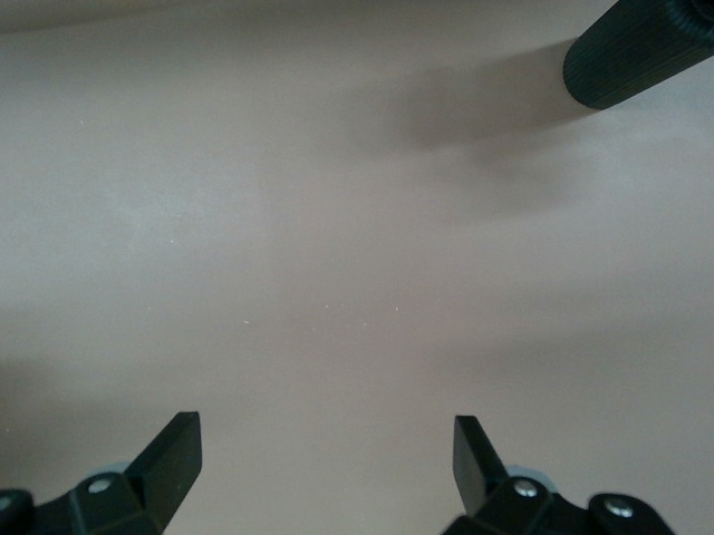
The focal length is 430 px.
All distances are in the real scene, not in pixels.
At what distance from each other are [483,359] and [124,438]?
50.3cm

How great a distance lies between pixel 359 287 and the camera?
0.566 metres

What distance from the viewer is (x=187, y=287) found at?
0.571 meters

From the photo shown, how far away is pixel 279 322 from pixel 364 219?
0.579 ft

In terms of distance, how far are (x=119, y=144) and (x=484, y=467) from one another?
0.601 metres

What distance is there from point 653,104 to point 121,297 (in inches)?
28.88

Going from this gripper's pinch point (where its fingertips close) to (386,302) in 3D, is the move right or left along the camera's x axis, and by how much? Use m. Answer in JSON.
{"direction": "right", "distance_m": 0.046}

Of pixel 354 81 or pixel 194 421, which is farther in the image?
pixel 354 81

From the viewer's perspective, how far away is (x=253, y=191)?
559mm

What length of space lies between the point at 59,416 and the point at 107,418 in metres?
0.067

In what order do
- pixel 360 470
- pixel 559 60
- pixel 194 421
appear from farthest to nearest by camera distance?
pixel 360 470
pixel 559 60
pixel 194 421

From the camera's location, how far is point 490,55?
1.767 ft

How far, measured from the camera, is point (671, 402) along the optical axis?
0.571 meters

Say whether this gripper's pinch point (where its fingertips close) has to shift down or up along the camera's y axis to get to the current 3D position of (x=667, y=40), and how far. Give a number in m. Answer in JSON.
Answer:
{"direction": "up", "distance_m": 0.259}

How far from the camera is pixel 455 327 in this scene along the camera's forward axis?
56.9cm

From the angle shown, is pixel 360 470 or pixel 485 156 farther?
pixel 360 470

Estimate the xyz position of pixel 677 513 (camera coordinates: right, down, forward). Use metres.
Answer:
(0.433, 0.333, 0.584)

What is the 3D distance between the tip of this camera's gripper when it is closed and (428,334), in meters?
0.420

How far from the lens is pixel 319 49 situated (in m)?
0.542

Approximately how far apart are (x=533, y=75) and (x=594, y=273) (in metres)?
0.265

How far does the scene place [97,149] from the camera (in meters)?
0.558

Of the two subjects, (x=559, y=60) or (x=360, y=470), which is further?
(x=360, y=470)

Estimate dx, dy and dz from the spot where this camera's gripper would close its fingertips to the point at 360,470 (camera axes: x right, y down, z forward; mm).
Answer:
(12, 217, 424)

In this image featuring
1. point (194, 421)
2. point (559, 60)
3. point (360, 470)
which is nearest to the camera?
point (194, 421)

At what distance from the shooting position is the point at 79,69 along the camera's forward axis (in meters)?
0.550

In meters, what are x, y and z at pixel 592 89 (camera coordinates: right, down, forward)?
(0.272, -0.210, 0.499)

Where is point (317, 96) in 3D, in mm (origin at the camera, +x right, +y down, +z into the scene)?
(-54, -220, 547)
